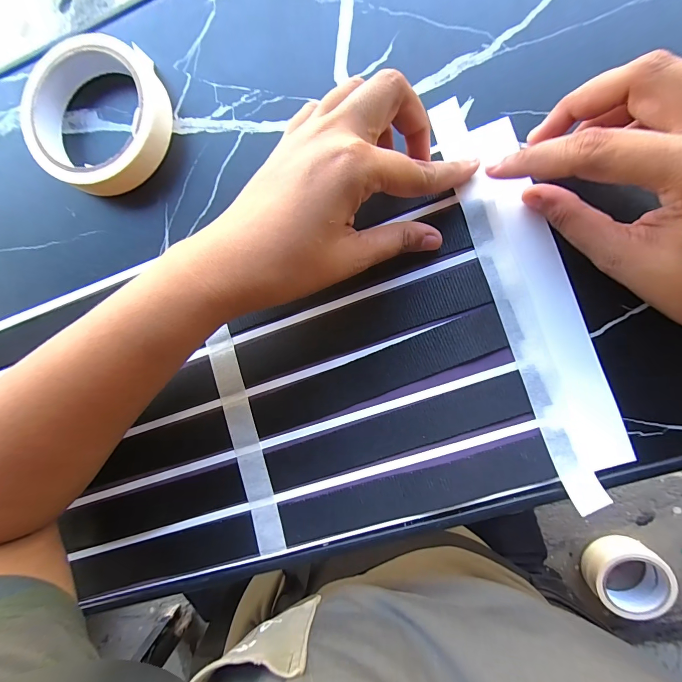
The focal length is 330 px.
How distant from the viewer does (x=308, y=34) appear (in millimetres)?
212

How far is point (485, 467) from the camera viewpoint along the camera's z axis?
19.7cm

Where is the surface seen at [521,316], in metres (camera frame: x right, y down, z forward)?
(0.106, -0.015, 0.195)

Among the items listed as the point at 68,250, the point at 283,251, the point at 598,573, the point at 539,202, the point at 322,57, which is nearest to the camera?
the point at 283,251

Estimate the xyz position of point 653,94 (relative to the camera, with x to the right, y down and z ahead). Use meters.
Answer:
(0.129, -0.102, 0.138)

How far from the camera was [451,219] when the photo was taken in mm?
200

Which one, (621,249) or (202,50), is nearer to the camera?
(621,249)

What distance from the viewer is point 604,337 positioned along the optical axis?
0.623ft

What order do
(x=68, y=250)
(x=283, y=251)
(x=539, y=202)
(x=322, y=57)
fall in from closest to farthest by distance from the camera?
(x=283, y=251) → (x=539, y=202) → (x=322, y=57) → (x=68, y=250)

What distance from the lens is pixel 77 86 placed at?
0.759 ft

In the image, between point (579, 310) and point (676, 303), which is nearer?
point (676, 303)

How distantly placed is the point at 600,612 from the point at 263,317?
0.664 meters

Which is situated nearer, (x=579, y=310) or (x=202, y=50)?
(x=579, y=310)

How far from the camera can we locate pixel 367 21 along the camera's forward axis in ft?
0.680

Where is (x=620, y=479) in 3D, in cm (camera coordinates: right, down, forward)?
(15.5, 7.7, 18.5)

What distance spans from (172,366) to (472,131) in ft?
0.722

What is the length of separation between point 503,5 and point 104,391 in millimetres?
307

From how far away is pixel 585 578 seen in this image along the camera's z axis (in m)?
0.488

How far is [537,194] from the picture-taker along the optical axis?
7.18 inches

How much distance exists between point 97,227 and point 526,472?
1.072 feet

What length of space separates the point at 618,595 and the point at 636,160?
62.9 centimetres

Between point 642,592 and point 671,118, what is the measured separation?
0.626 meters

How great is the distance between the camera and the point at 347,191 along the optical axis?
0.147m
